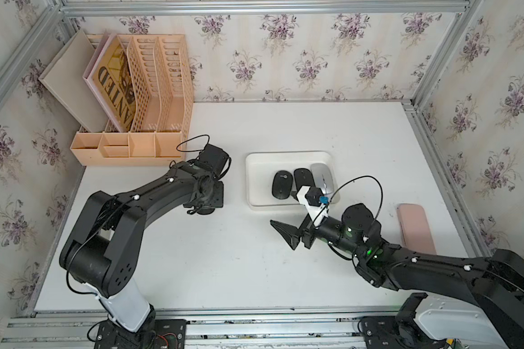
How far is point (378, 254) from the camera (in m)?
0.665
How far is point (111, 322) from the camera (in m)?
0.633
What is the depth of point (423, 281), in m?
0.555
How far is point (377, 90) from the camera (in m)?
1.247
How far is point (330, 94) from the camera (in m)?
1.256
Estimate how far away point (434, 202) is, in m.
0.970
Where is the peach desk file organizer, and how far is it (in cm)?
(129, 98), 106.6 cm
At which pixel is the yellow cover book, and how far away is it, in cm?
(111, 78), 96.6 cm
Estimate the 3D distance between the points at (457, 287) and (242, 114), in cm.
85.1
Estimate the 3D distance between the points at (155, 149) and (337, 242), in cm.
59.6
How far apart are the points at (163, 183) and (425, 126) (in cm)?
103.6
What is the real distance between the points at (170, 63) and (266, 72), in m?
0.337
